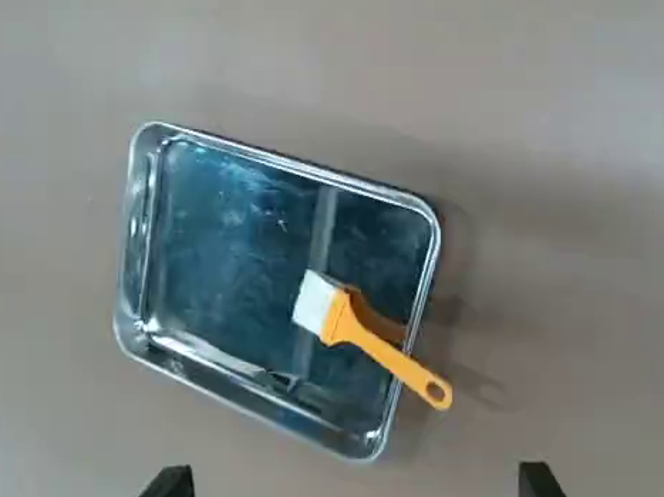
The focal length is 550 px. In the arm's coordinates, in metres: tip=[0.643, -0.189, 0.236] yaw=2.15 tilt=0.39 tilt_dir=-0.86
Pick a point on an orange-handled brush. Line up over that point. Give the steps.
Orange-handled brush: at (324, 313)
Spot straight below the gripper: (510, 301)
Gap right in the picture ~ -0.134 m
Gap up in the picture ~ -0.016 m
Picture right, in the arm's axes = (cos(yaw), sin(yaw)) = (cos(2.15), sin(2.15)) = (-0.547, 0.837)
Picture up, in the arm's axes = (-sin(yaw), cos(yaw)) = (-0.837, -0.547)
Move = gap right * picture right + gap up * picture up = -0.134 * (-0.547, 0.837) + (-0.016) * (-0.837, -0.547) = (0.087, -0.103) m
Target = tip + move = (0.643, -0.189) + (0.087, -0.103) = (0.730, -0.292) m
Distance to move = sqrt(0.087**2 + (-0.103)**2) = 0.135 m
Lined up before moving (within 0.02 m)? 0.135 >= 0.02, so no
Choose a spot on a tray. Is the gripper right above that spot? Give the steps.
Tray: at (229, 220)
Spot straight below the gripper: (510, 301)
Gap right in the picture ~ -0.223 m
Gap up in the picture ~ 0.050 m
Picture right, in the arm's axes = (cos(yaw), sin(yaw)) = (cos(2.15), sin(2.15)) = (-0.547, 0.837)
Picture up, in the arm's axes = (-sin(yaw), cos(yaw)) = (-0.837, -0.547)
Move = gap right * picture right + gap up * picture up = -0.223 * (-0.547, 0.837) + 0.050 * (-0.837, -0.547) = (0.080, -0.214) m
Target = tip + move = (0.643, -0.189) + (0.080, -0.214) = (0.723, -0.403) m
Distance to move = sqrt(0.080**2 + (-0.214)**2) = 0.228 m
Lined up (within 0.02 m)? 0.228 >= 0.02, so no
